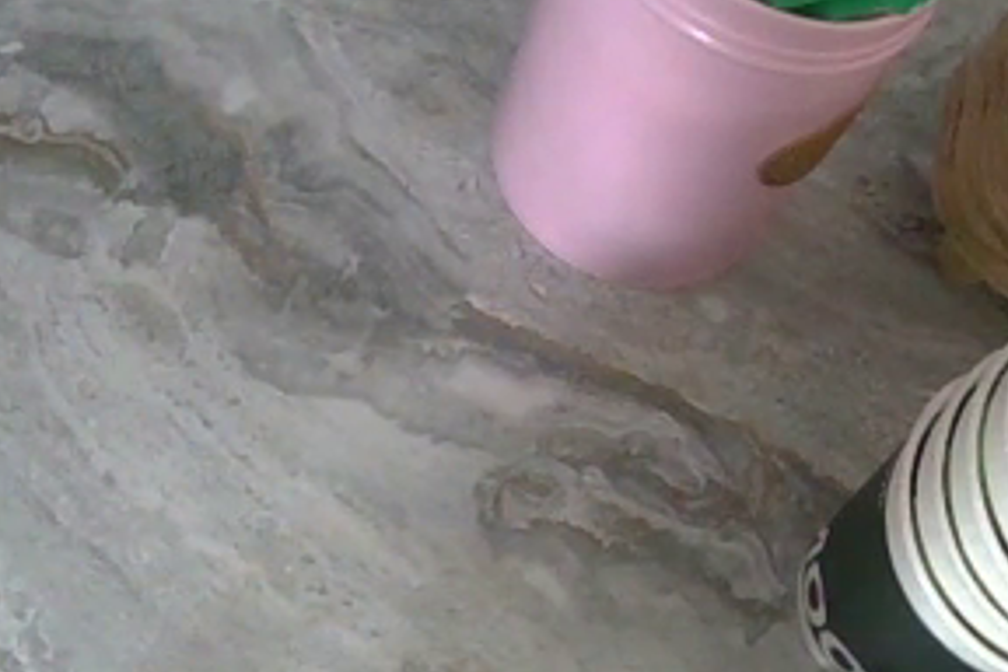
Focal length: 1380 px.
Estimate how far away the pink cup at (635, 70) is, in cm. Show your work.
Real span ≈ 9.5 cm
Edge pixels: (534, 9), (807, 174)
Span in the image = sqrt((807 - 534)^2 + (174 - 9)^2) = 319 px
Distance = focal length * real span / span in the image = 1380 * 9.5 / 319 = 41.1 cm
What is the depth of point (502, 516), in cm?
43.3
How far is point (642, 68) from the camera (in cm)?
37.4
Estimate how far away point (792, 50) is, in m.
0.349
